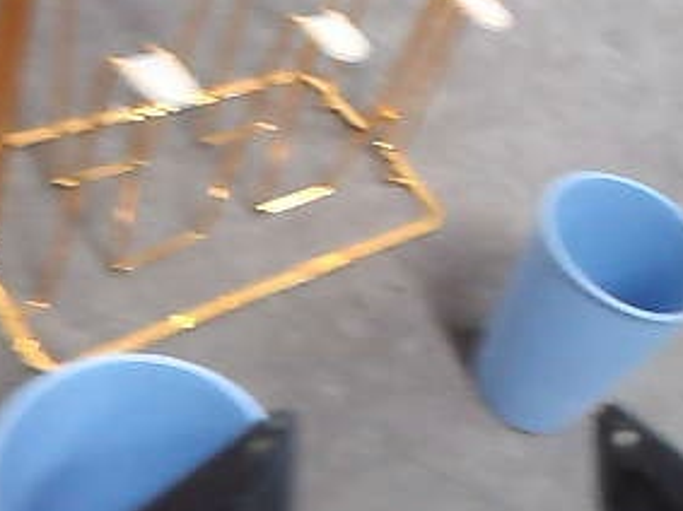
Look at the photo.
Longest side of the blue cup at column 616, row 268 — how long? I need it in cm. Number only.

12.1

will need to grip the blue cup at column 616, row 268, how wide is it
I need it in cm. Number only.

7.0

